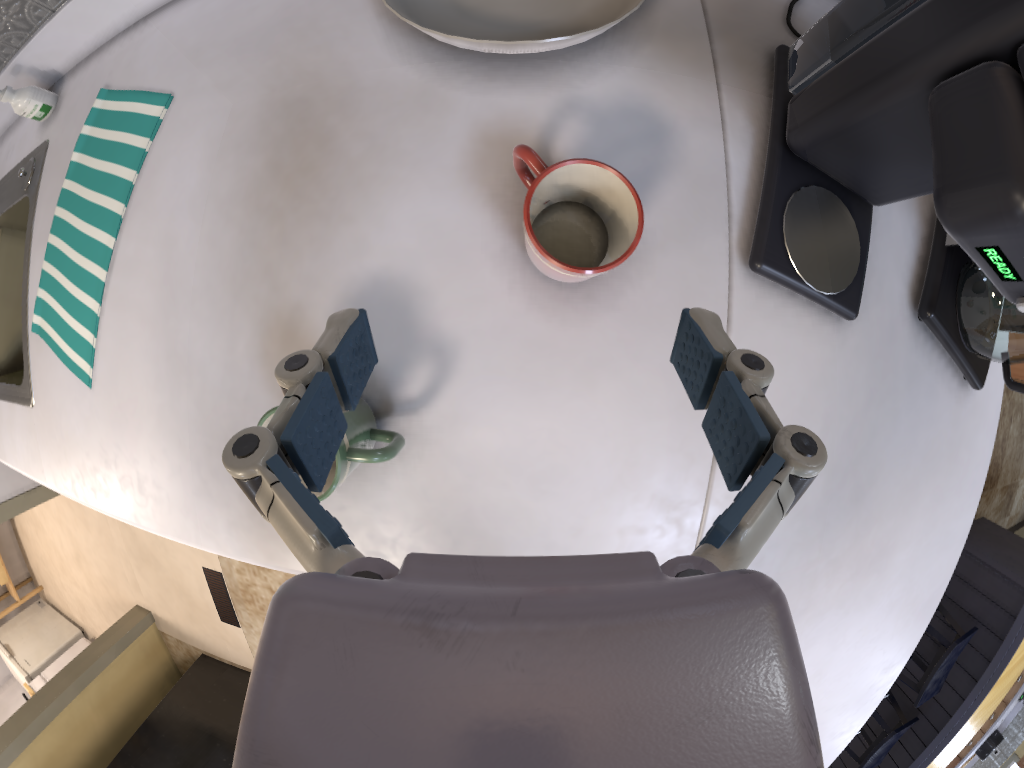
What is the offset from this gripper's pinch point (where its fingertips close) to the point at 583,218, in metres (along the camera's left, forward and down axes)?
(-0.057, 0.193, -0.124)

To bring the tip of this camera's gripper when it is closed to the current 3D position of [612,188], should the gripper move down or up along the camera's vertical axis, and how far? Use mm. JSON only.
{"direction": "up", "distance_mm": 121}

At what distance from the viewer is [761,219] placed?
313 mm

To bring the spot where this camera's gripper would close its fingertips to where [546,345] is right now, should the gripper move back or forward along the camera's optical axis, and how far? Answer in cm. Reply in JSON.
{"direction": "forward", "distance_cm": 21.7}

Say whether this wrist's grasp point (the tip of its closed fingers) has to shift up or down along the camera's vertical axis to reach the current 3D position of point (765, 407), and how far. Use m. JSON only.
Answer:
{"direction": "down", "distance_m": 0.024}

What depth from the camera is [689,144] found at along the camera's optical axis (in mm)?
322

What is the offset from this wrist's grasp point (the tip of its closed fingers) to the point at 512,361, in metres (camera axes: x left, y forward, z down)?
(0.004, 0.219, -0.002)

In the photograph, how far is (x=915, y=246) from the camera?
0.324 meters

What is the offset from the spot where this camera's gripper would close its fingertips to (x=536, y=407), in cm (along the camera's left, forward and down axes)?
(-1.7, 22.5, 3.9)

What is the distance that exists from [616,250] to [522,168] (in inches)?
3.85

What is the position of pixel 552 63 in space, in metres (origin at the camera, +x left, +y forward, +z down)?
(-0.039, 0.312, -0.307)

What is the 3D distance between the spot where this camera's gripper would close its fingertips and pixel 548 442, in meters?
0.242

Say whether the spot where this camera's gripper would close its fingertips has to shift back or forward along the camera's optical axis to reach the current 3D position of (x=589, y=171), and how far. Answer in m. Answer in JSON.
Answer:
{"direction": "forward", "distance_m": 0.118}

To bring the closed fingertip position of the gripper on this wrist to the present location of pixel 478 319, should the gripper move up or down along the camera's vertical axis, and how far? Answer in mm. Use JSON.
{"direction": "up", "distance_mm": 38}

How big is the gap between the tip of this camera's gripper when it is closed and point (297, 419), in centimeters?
7.8

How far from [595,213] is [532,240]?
0.112 metres

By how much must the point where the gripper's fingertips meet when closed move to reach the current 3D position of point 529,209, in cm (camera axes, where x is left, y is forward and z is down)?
(-0.7, 11.1, -9.4)

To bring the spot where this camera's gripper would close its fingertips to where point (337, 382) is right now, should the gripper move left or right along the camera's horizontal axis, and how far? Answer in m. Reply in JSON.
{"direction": "left", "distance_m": 0.057}

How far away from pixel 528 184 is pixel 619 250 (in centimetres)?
9.4

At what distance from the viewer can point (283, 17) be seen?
0.976 ft
